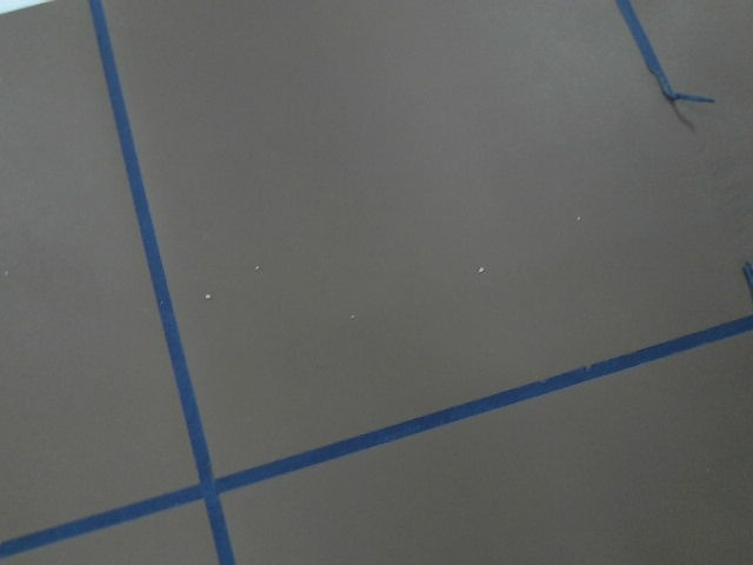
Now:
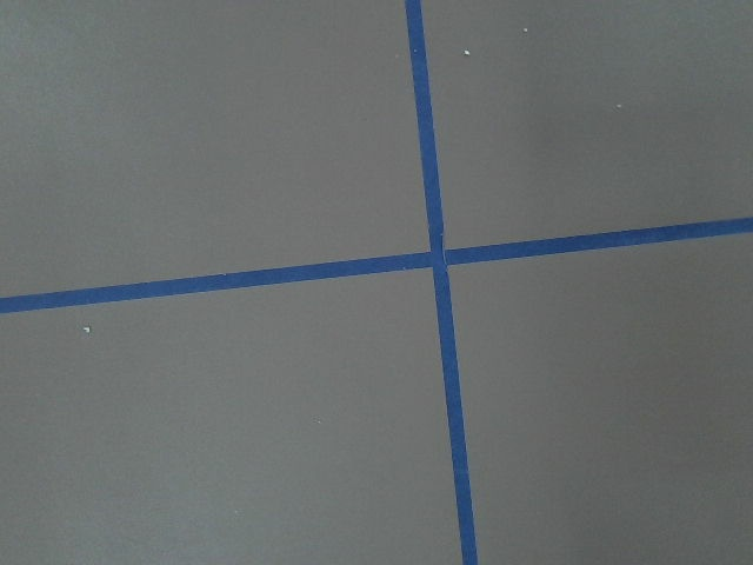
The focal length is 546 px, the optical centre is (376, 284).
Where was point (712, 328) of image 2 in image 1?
[488, 510]
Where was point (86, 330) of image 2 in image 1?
out of view
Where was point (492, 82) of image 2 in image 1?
[237, 314]
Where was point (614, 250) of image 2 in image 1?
[376, 448]
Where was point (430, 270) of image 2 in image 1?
[202, 501]
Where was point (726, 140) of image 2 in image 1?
[458, 327]
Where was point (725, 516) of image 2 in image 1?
out of view
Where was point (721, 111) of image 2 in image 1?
[448, 302]
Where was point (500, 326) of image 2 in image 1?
[279, 548]
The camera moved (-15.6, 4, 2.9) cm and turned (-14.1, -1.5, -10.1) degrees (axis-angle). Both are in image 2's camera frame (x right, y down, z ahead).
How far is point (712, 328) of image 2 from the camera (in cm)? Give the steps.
Same point in image 1: (488, 510)
Lens distortion: small
Corrected for the turn = (488, 510) rotated by (14.1, 1.5, 10.1) degrees = (467, 382)
Parallax in x = 467 - 712 = -245 px
Pixels from centre = 467 - 376 = 91 px
Depth = (focal length * move right - pixels from centre * move ahead) / parallax = (546 * (-15.6) - 91 * 2.9) / (-245) = (-8517.6 - 263.9) / (-245) = -8781.5 / (-245) = 35.8 cm
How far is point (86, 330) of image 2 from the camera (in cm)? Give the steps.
Same point in image 1: out of view, so can't triangulate
Depth by eye ≈ 35.8 cm
